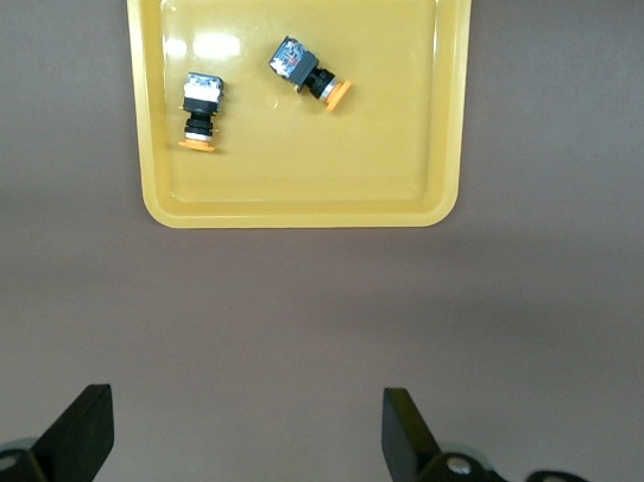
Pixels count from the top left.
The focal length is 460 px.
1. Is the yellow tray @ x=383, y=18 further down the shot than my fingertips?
no
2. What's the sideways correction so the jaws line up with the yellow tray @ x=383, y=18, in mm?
117 right
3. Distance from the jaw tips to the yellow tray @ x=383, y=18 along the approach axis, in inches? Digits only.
13.2
